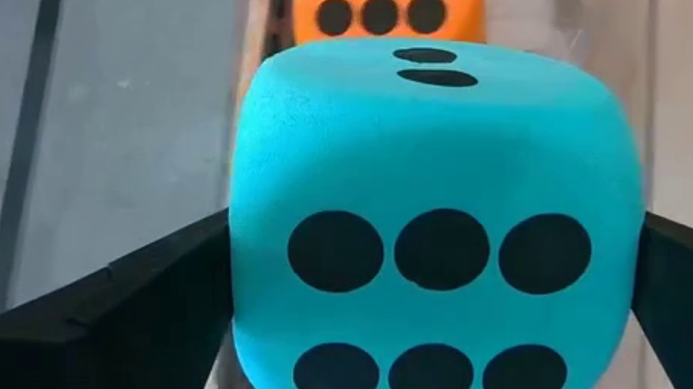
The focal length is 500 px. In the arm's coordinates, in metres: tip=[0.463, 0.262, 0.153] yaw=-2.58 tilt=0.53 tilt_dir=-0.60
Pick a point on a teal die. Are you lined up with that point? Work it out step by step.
Teal die: pixel (438, 206)
Going straight down, the gripper lands at: (433, 223)
Offset right in the picture ≈ 0.005 m
Offset up in the picture ≈ 0.004 m
Picture right, in the arm's axes = (cos(yaw), sin(yaw)) = (cos(-2.58), sin(-2.58)) = (-0.846, -0.533)
Picture up, in the arm's axes = (-sin(yaw), cos(yaw)) = (0.533, -0.846)
Move = offset right × picture right + offset up × picture up = 0.005 × (-0.846, -0.533) + 0.004 × (0.533, -0.846) = (-0.002, -0.006) m
New position = tip + move = (0.463, 0.262) + (-0.002, -0.006) = (0.461, 0.256) m
Distance to move = √((-0.002)² + (-0.006)²) = 0.006 m
Lined up (within 0.02 m)? 0.006 < 0.02, so yes
